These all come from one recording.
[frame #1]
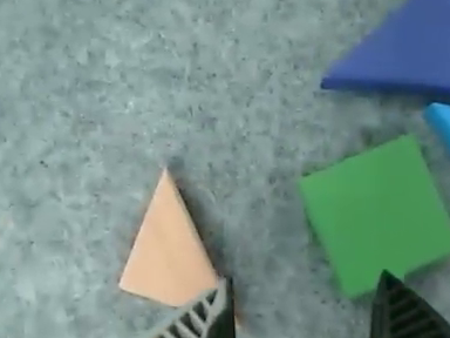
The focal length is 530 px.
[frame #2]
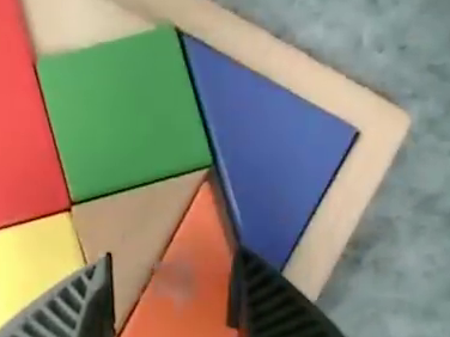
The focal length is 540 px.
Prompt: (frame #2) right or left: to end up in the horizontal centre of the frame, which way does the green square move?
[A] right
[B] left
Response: A

